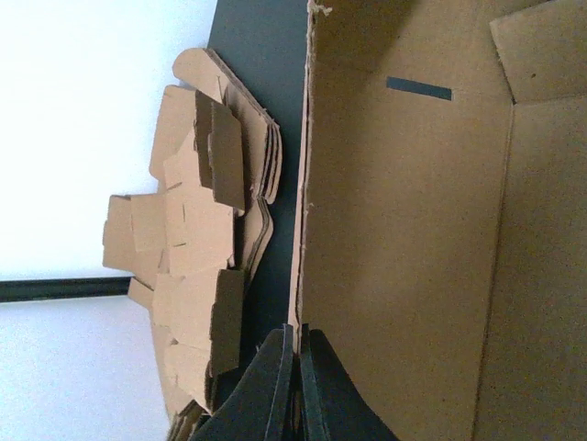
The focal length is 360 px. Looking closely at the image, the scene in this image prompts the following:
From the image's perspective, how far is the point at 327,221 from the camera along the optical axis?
0.130 meters

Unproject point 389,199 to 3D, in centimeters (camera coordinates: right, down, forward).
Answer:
(3.6, -0.9, 13.6)

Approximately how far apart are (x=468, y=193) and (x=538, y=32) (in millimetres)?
62

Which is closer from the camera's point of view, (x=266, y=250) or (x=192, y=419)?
(x=266, y=250)

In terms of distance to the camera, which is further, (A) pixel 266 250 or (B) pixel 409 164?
(A) pixel 266 250

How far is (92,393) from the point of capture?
0.595 meters

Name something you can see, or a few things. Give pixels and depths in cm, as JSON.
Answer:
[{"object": "box", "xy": [404, 239], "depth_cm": 14.0}]

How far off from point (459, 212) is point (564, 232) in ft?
0.125

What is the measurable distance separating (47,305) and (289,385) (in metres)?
0.796

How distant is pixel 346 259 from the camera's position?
13.4 centimetres

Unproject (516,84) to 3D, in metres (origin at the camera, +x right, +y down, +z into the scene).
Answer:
(0.091, -0.057, 0.146)

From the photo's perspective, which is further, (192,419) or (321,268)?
(192,419)

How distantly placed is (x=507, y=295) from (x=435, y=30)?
4.35 inches

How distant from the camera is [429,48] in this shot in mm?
133

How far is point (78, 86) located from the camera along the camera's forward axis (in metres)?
0.523

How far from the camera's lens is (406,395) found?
0.151 metres

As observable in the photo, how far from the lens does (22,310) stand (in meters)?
0.664

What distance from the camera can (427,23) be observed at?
131 mm
